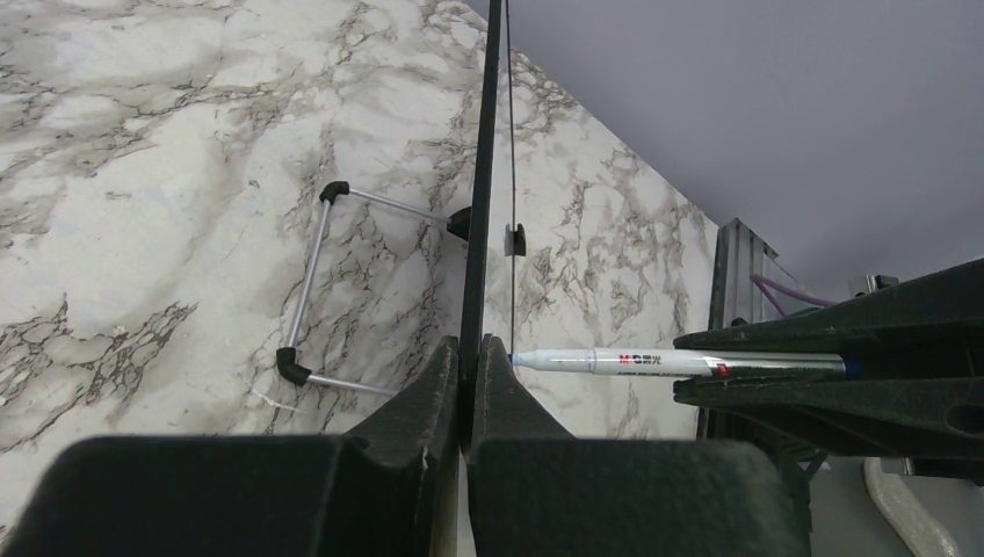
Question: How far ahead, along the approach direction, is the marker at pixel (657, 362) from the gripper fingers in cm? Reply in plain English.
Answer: Estimated 1.1 cm.

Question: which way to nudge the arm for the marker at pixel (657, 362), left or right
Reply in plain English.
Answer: Easy: right.

